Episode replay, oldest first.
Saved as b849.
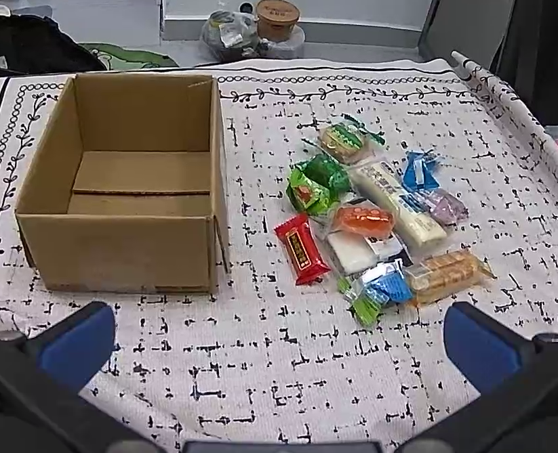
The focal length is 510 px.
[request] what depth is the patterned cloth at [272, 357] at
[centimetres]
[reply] I'd estimate 38.6 centimetres.
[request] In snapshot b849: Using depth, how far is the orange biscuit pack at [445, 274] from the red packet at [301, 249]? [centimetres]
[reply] Just about 13.1 centimetres.
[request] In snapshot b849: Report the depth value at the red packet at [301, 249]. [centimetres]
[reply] Close to 44.7 centimetres.
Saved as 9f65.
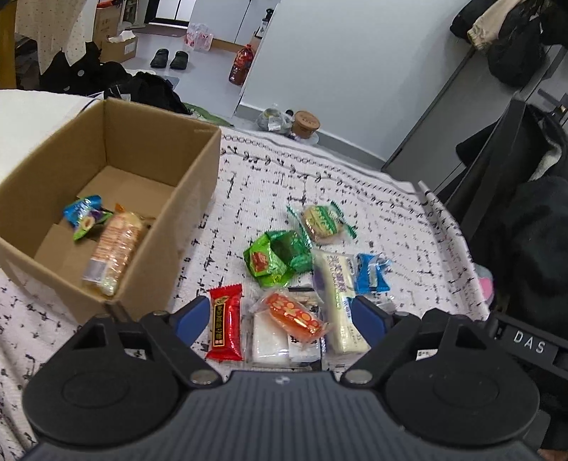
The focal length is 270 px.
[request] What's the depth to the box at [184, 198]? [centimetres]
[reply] Around 19.0 centimetres.
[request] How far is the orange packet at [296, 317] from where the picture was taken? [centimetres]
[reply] That's 20.2 centimetres.
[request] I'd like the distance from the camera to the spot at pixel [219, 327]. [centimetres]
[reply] I'd estimate 20.5 centimetres.
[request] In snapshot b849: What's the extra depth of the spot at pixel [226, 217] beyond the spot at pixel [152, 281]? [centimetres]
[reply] That's about 6.9 centimetres.
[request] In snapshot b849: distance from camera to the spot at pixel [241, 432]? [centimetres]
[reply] 34.1 centimetres, roughly.
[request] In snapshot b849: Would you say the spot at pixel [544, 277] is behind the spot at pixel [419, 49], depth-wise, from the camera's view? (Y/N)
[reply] N.
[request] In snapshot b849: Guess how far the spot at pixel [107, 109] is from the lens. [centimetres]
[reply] The spot at pixel [107, 109] sits about 48.9 centimetres away.
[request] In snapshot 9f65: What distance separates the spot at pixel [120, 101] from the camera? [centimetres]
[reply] Looks like 22.3 centimetres.
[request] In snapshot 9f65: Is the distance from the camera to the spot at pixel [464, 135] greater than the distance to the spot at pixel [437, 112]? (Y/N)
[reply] N.
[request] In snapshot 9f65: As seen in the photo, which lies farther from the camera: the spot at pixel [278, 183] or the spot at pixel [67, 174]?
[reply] I think the spot at pixel [278, 183].
